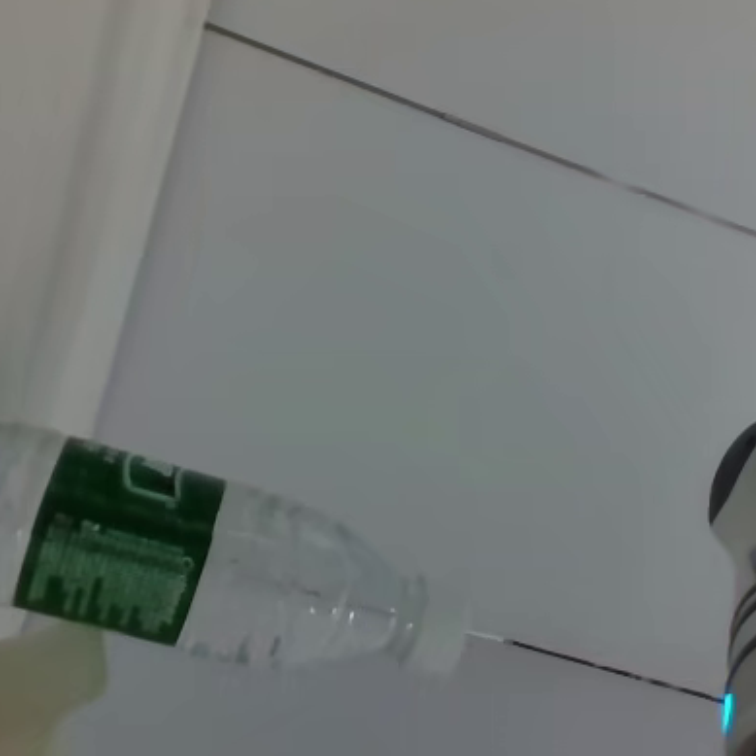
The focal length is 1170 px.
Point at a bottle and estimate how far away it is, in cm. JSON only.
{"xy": [88, 531], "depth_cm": 37.2}
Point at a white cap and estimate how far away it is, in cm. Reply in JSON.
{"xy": [432, 655], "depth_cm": 41.3}
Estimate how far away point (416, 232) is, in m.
0.839
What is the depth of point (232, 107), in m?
0.796
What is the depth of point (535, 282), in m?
0.859
